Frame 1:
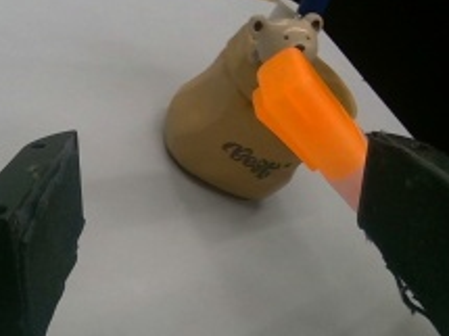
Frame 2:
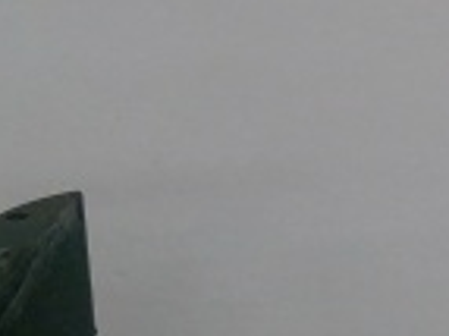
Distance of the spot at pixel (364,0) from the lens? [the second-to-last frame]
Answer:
around 119.7cm
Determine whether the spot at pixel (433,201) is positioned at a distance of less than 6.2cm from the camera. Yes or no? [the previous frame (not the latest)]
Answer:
no
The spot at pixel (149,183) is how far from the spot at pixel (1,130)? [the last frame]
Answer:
around 4.3cm
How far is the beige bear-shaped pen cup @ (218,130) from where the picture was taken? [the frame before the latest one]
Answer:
around 23.7cm
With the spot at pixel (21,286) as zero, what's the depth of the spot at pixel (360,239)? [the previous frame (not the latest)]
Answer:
around 26.7cm
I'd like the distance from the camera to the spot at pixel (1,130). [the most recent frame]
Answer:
around 19.4cm
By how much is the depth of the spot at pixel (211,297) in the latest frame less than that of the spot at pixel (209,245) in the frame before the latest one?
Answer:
6.8cm
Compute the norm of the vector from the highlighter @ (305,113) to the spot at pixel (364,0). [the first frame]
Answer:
around 117.8cm
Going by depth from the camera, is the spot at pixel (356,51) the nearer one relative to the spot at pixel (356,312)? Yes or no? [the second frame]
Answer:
no
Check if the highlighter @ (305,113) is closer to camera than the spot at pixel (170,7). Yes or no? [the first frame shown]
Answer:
yes
